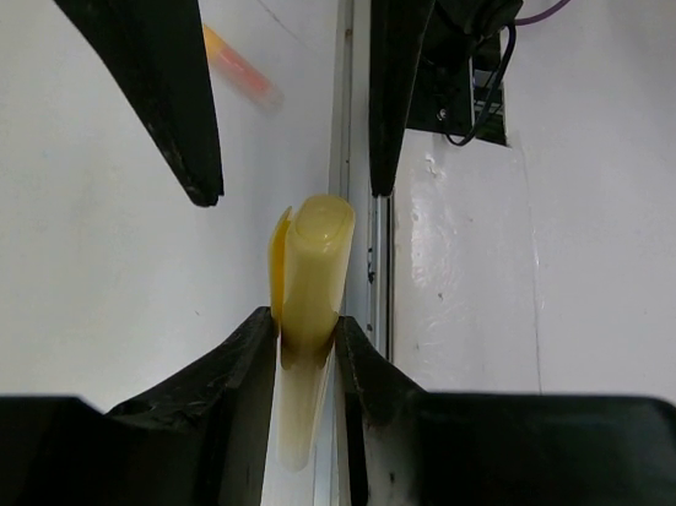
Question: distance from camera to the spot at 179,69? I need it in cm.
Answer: 9.9

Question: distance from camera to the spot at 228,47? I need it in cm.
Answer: 46.9

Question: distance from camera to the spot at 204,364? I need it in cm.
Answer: 9.7

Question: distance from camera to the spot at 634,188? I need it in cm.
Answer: 55.2

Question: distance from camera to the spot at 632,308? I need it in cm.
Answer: 51.1

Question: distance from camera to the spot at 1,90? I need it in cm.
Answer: 42.3

